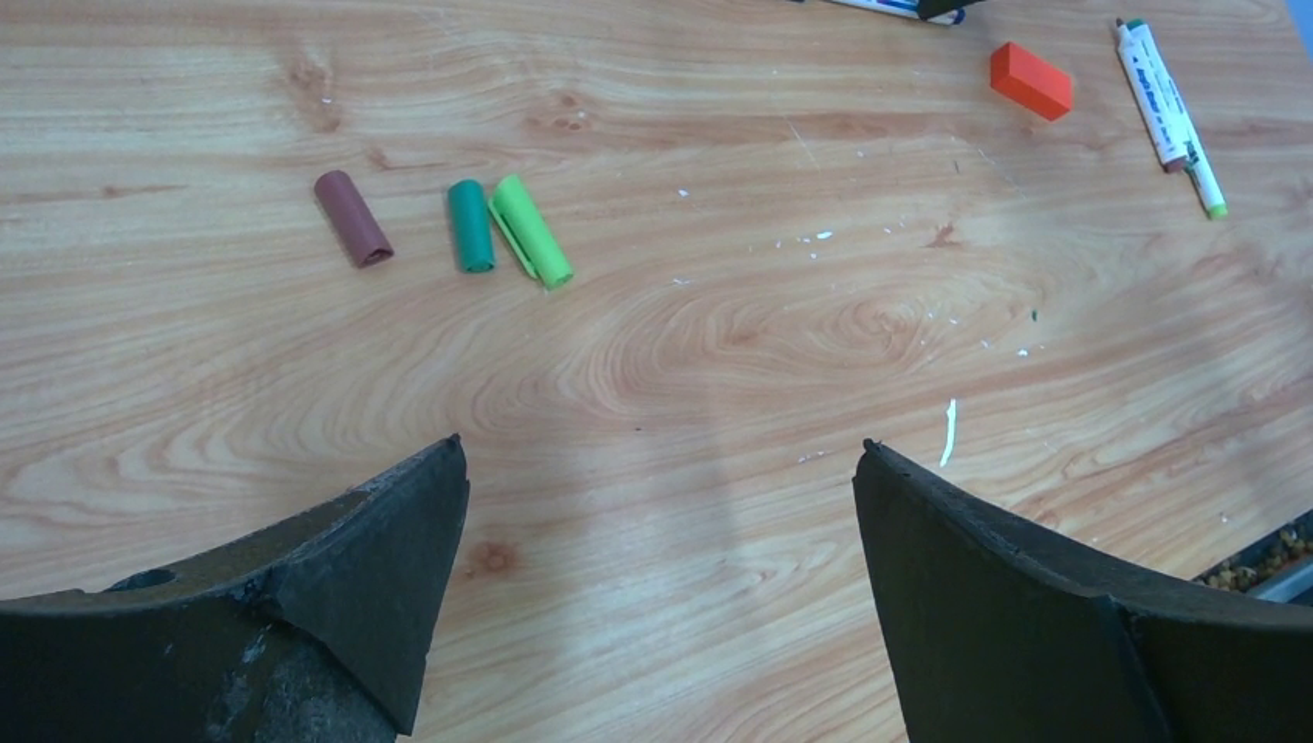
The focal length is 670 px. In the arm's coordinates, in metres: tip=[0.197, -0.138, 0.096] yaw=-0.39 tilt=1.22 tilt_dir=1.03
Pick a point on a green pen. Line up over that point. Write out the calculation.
Green pen: pixel (517, 217)
Where the gripper would land: (563, 499)
Error right in the image ~ -0.025 m
Error up in the image ~ 0.097 m
Image right, in the arm's axes = (cos(yaw), sin(yaw)) = (cos(-0.39), sin(-0.39)) = (0.925, -0.380)
Image up, in the arm's axes = (-sin(yaw), cos(yaw)) = (0.380, 0.925)
Move = error right * image right + error up * image up = -0.025 * (0.925, -0.380) + 0.097 * (0.380, 0.925) = (0.014, 0.099) m
Target = tip + move = (0.197, -0.138) + (0.014, 0.099) = (0.211, -0.039) m
Length of the move = sqrt(0.014**2 + 0.099**2) = 0.100 m
Lined up to begin with (within 0.02 m)? 0.100 >= 0.02, so no
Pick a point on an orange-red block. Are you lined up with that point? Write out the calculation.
Orange-red block: pixel (1027, 78)
Where the gripper would land: (563, 499)
Error right in the image ~ 0.249 m
Error up in the image ~ 0.247 m
Image right, in the arm's axes = (cos(yaw), sin(yaw)) = (cos(-0.39), sin(-0.39)) = (0.925, -0.380)
Image up, in the arm's axes = (-sin(yaw), cos(yaw)) = (0.380, 0.925)
Move = error right * image right + error up * image up = 0.249 * (0.925, -0.380) + 0.247 * (0.380, 0.925) = (0.324, 0.134) m
Target = tip + move = (0.197, -0.138) + (0.324, 0.134) = (0.521, -0.004) m
Length of the move = sqrt(0.324**2 + 0.134**2) = 0.351 m
Lined up (within 0.02 m)? 0.351 >= 0.02, so no
